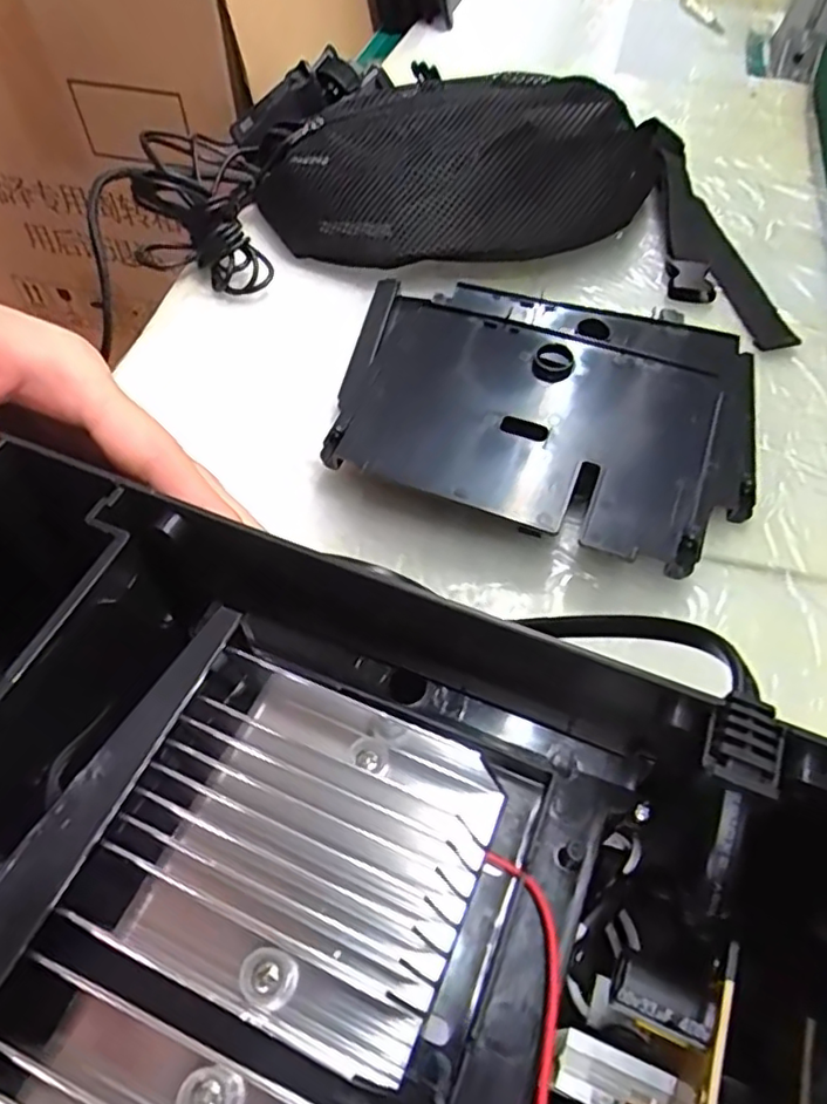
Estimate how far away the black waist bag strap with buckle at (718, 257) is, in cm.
48.0
